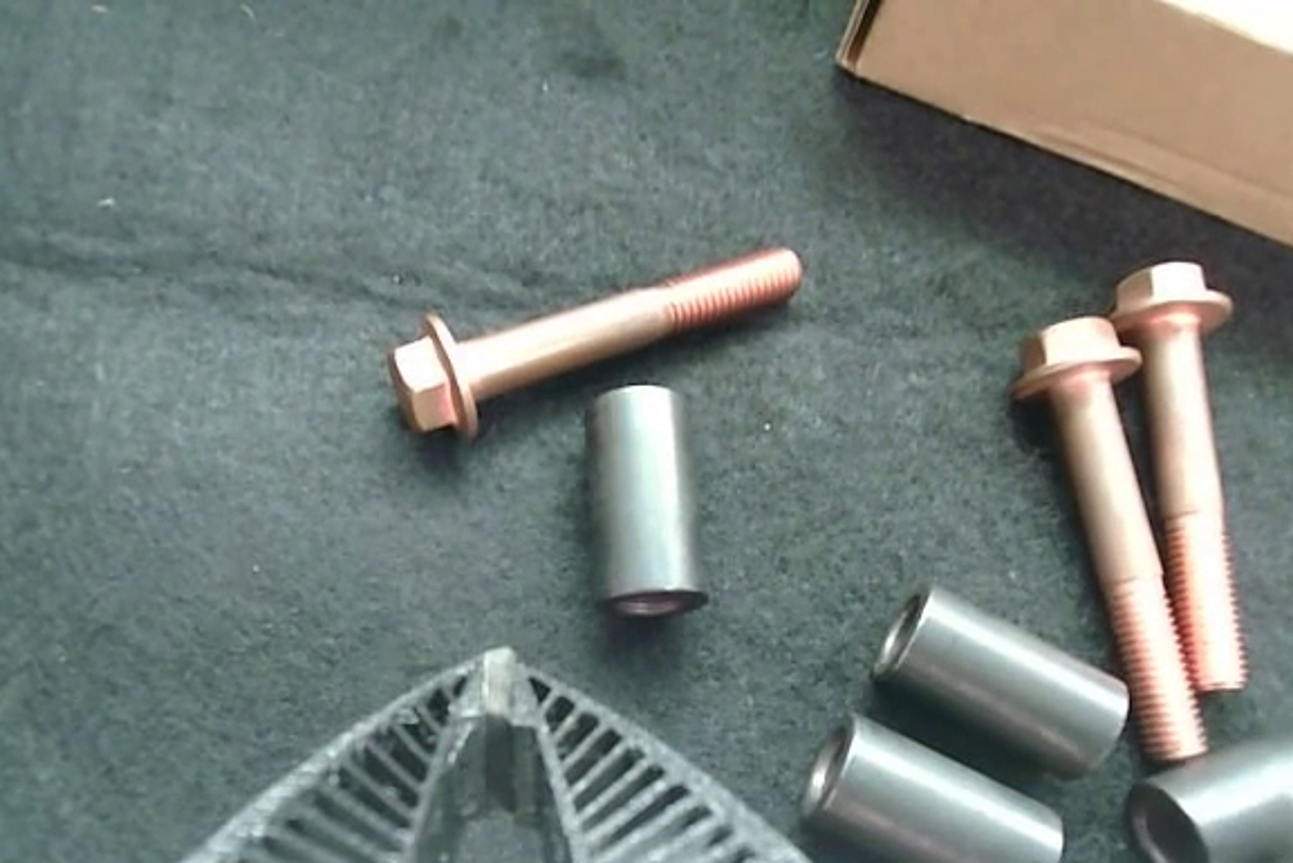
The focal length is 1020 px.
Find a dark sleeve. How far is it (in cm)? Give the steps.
Pixel: (646, 498)
Edges: (627, 386), (653, 615)
Size in pixels = √((653 - 627)² + (615 - 386)²) = 230 px
True size ≈ 3.6 cm
Distance from the camera = focal length · true size / size in pixels = 1020 · 3.6 / 230 = 16.0 cm
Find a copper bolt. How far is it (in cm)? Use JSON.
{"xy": [590, 337], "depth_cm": 16.2}
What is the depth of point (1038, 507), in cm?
17.4
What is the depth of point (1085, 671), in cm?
15.9
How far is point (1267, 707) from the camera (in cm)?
16.8
